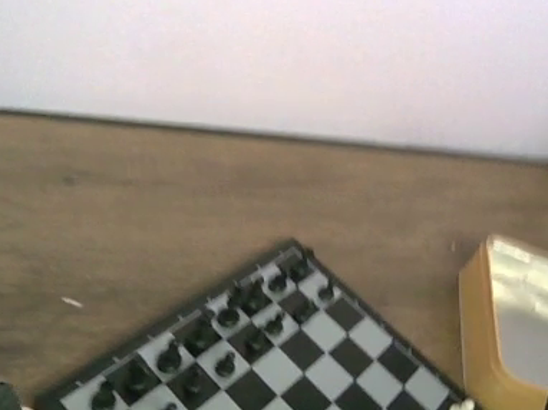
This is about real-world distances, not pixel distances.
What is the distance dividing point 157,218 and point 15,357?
186mm

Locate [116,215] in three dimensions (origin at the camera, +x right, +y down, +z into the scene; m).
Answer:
(-0.150, 0.010, 0.538)

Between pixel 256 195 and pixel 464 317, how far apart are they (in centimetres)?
25.2

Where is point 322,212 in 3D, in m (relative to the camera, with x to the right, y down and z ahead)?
(0.054, 0.009, 0.629)

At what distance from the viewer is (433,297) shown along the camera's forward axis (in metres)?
0.584

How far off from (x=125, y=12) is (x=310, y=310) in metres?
0.352

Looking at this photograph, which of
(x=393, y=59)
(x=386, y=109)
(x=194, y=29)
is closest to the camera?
(x=194, y=29)

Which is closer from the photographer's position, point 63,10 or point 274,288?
point 274,288

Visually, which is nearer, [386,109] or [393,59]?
[393,59]

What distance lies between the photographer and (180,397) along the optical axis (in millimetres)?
410

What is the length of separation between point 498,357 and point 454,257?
0.583ft

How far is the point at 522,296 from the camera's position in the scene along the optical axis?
0.621 meters

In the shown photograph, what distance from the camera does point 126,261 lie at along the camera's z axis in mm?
504

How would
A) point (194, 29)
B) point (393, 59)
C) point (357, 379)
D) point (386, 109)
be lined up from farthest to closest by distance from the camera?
point (386, 109) > point (393, 59) > point (194, 29) > point (357, 379)

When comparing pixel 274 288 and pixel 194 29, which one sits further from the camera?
pixel 194 29

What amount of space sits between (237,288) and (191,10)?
0.982 ft

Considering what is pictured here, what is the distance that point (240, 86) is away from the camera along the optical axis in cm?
67.5

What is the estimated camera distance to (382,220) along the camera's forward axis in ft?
2.130

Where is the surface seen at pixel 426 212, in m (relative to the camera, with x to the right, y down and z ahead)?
(0.187, 0.010, 0.685)

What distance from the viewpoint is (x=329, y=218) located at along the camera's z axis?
624mm

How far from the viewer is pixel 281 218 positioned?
0.602 m

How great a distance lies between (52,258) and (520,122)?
688 mm

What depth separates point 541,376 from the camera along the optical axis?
0.549 m
